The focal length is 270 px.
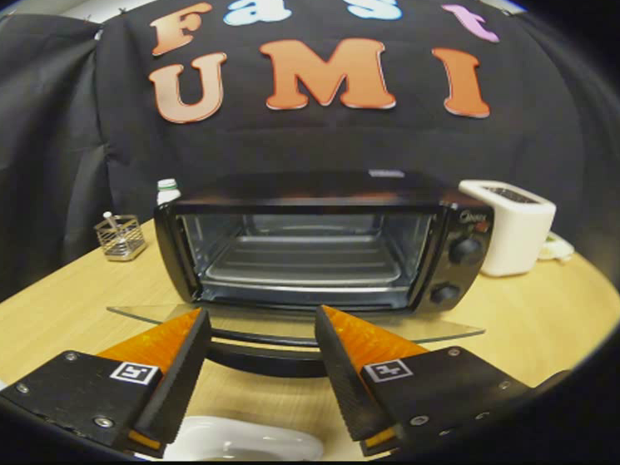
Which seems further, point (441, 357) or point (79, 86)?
point (79, 86)

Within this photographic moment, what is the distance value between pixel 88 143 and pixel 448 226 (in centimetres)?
110.8

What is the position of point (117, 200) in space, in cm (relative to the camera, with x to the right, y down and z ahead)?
(-73.7, -13.4, 85.7)

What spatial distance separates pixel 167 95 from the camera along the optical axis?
2.189ft

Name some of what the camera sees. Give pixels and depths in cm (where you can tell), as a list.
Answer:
- table (556, 315)
- dark handle (265, 357)
- bottle (167, 191): 44.3 cm

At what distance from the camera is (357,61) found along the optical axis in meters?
0.575

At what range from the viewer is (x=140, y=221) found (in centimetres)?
88.8

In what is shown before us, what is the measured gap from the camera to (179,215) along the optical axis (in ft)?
0.854

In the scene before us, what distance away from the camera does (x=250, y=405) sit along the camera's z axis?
7.91 inches

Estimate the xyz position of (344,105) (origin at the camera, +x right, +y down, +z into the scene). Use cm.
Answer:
(10.3, -37.9, 64.1)

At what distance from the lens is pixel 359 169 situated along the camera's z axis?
717mm

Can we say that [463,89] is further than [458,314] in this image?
Yes

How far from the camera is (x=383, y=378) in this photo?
0.265 ft

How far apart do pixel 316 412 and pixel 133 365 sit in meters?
0.193

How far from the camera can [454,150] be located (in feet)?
2.145

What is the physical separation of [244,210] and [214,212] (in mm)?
32

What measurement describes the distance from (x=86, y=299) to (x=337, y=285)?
1.391ft

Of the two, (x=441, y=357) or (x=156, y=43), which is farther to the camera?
(x=156, y=43)
